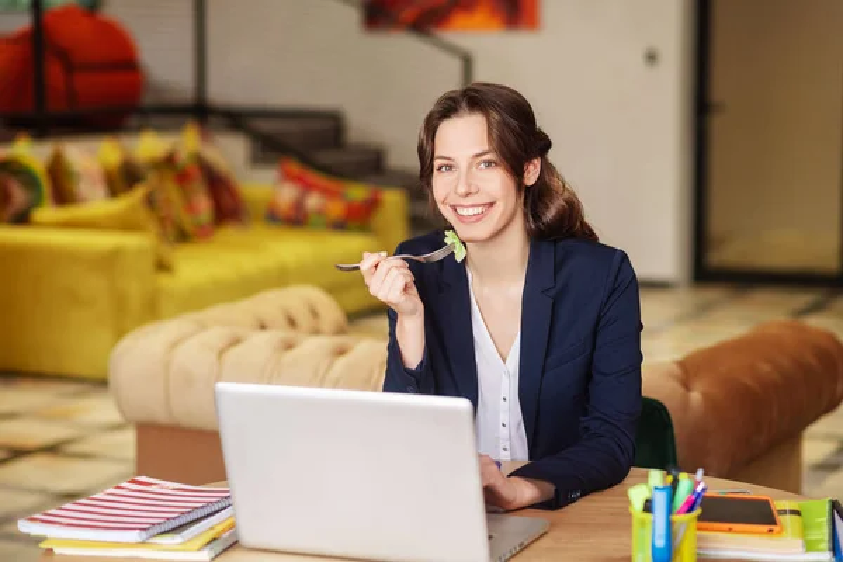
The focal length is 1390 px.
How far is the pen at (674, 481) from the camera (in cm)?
170.4
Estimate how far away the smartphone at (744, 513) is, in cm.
178.4
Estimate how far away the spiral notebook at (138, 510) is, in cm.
183.9
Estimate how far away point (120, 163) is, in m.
6.848
